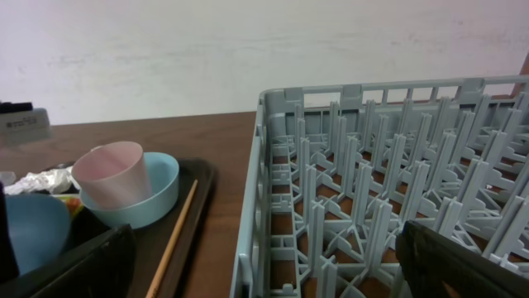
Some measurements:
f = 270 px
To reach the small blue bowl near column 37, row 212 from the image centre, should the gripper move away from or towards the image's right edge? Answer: Away from
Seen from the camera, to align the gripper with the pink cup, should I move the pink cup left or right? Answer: Right
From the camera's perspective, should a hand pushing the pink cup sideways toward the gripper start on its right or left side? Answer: Left
